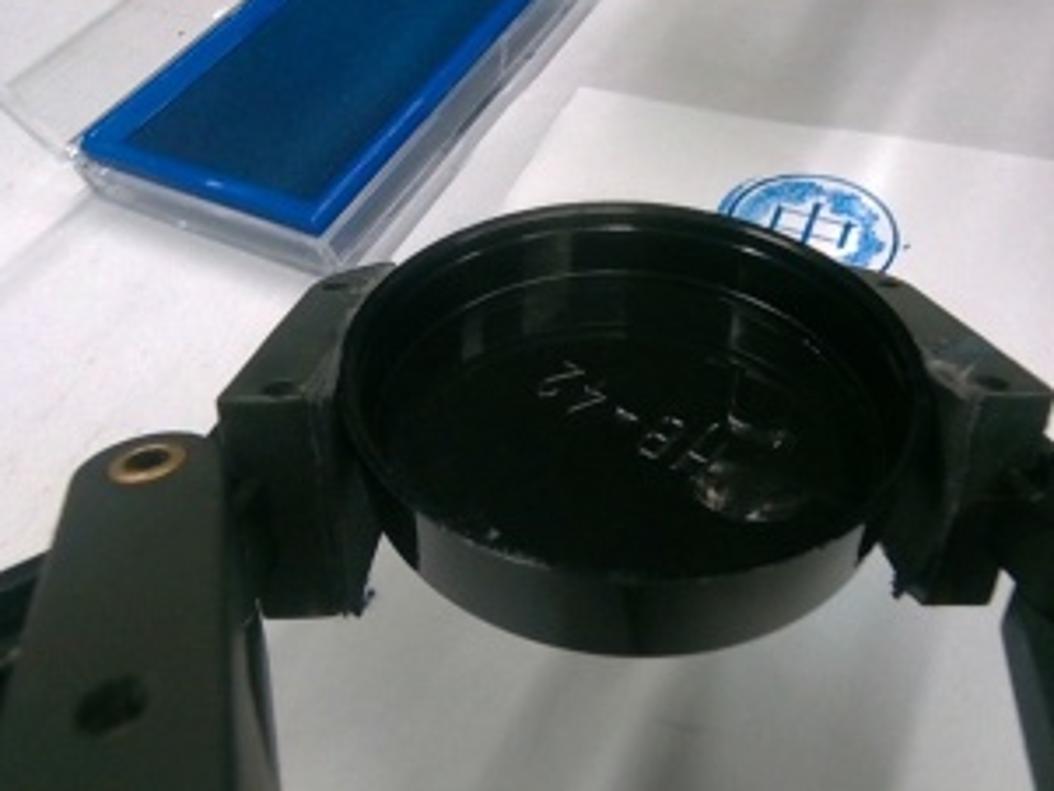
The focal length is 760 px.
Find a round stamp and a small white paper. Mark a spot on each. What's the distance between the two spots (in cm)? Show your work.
Round stamp: pixel (817, 208), depth ~ 18.4 cm
Small white paper: pixel (1031, 239), depth ~ 17.2 cm
Offset in the image plane ~ 4.6 cm
Depth offset = 18.4 - 17.2 = 1.2 cm
Straight-line distance = sqrt(offset in the image plane**2 + depth offset**2) = sqrt(4.6**2 + 1.2**2) = 4.8 cm
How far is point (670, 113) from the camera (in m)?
0.209
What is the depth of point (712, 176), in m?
0.193
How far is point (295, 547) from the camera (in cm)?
7.4
